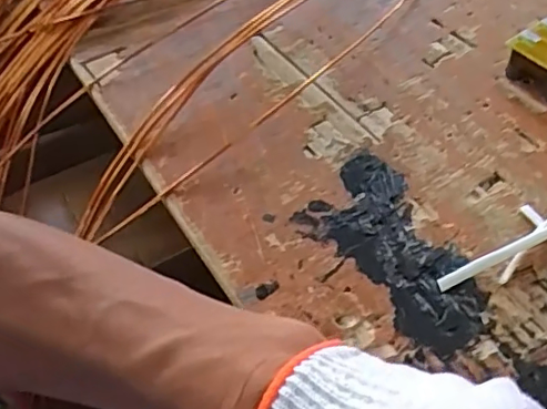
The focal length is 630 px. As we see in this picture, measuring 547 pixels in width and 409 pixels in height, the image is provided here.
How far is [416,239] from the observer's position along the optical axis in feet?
1.483

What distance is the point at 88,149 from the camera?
97.7 centimetres

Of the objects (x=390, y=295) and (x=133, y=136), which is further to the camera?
(x=133, y=136)

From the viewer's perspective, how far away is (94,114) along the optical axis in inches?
36.75

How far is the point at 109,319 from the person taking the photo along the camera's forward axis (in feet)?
0.839

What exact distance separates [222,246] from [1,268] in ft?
0.690

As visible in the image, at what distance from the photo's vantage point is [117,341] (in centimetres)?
25.2

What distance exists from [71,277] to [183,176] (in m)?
0.243

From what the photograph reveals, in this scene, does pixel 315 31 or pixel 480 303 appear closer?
pixel 480 303

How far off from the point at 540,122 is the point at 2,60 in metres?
0.549

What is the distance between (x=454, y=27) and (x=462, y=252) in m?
0.296

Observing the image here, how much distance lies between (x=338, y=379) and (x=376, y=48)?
17.58 inches

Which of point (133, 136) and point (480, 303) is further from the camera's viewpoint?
point (133, 136)

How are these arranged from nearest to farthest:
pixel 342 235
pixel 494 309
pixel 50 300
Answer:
1. pixel 50 300
2. pixel 494 309
3. pixel 342 235

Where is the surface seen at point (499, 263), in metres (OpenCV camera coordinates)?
(0.157, 0.041, 0.427)

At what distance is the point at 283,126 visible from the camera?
0.541 metres

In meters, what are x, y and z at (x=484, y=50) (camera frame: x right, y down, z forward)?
(0.211, -0.155, 0.604)

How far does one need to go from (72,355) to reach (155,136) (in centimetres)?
30.9

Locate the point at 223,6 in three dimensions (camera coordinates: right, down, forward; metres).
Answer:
(-0.053, -0.212, 0.666)

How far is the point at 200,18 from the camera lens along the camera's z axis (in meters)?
0.649

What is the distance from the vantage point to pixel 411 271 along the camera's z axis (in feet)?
1.425

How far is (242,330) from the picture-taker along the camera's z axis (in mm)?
253

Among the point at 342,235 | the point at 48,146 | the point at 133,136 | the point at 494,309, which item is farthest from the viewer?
the point at 48,146
